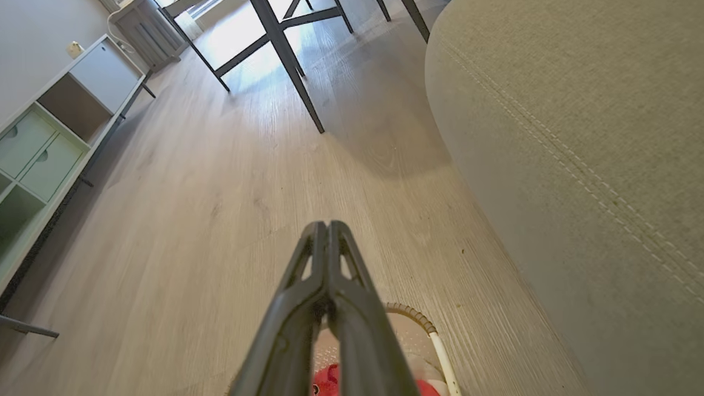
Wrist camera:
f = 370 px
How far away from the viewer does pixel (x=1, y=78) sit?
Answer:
I'd estimate 1956 millimetres.
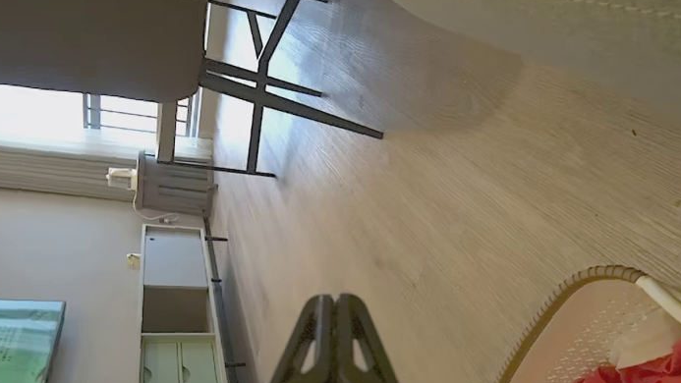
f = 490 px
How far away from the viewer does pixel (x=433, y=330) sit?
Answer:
I'd estimate 846 millimetres.
